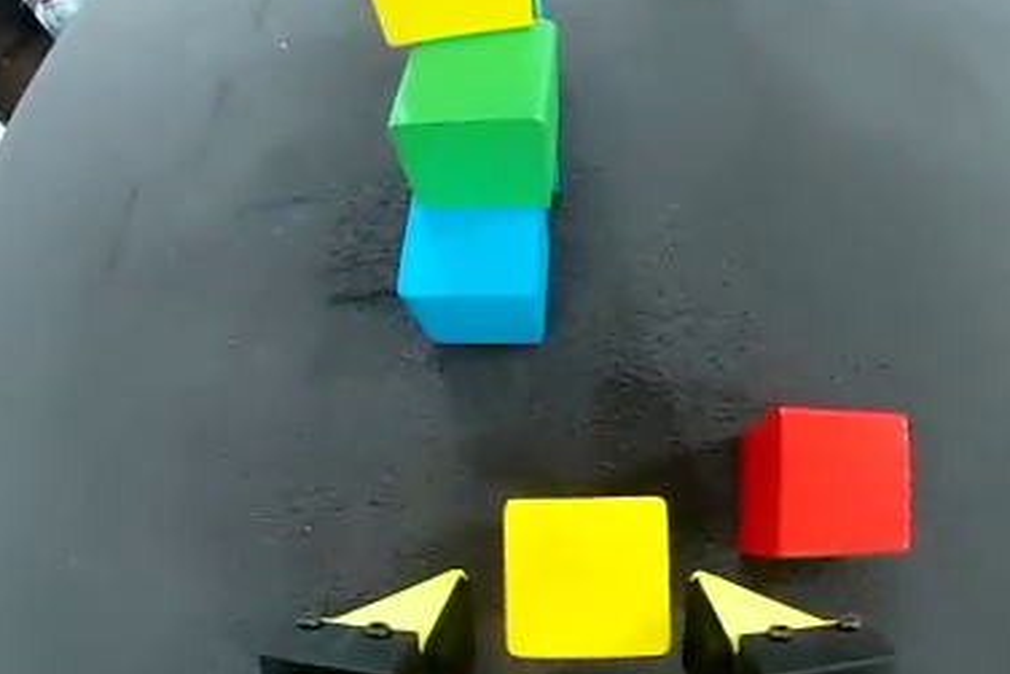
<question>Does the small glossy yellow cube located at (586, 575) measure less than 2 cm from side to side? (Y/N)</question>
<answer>N</answer>
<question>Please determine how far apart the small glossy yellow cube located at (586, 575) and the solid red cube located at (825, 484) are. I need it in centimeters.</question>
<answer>5.2 cm</answer>
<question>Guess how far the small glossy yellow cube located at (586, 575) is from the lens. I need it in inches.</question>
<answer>3.9 in</answer>
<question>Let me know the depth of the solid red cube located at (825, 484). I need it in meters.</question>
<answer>0.107 m</answer>
